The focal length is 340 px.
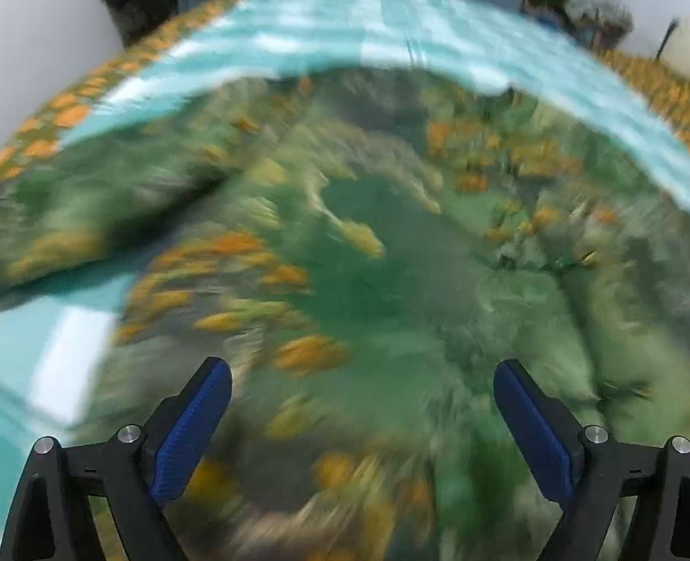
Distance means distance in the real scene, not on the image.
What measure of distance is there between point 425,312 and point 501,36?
0.971 m

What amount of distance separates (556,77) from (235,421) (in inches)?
33.70

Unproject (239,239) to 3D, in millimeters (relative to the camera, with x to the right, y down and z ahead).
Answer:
(-63, -24, 197)

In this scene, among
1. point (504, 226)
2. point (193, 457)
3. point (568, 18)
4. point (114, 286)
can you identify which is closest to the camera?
point (193, 457)

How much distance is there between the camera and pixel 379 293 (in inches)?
7.26

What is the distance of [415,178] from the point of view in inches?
9.36

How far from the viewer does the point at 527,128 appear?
31.2cm

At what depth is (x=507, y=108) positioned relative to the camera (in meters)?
0.336

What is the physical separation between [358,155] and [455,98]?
0.160 metres

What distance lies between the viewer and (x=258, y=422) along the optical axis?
13.9 cm

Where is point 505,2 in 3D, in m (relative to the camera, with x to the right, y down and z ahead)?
(0.950, -1.680, 1.404)

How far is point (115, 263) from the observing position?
0.191 meters

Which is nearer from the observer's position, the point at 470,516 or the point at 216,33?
the point at 470,516

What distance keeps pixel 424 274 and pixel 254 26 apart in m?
0.616

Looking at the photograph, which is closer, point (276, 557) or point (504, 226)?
point (276, 557)

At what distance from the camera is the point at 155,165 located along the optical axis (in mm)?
206

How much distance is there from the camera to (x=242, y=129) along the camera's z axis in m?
0.243

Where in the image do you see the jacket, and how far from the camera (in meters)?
(380, 276), 0.190 meters
